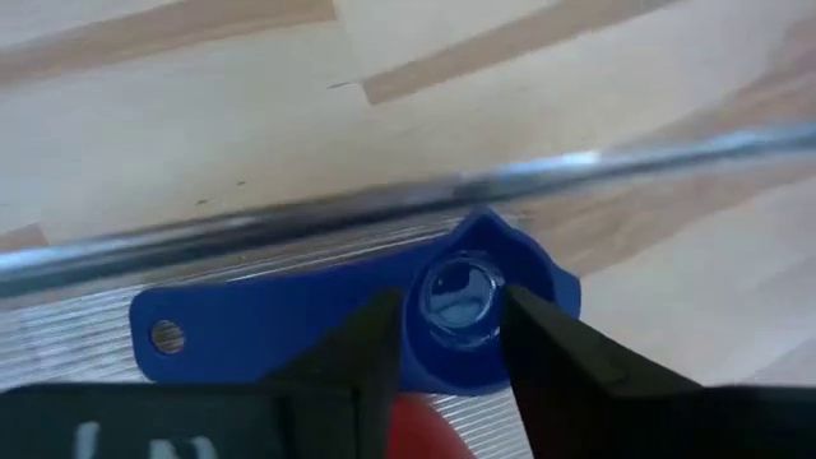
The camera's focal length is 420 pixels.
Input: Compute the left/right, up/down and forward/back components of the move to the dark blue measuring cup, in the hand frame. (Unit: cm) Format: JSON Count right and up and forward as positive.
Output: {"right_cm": -5.6, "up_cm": -1.0, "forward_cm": 0.6}
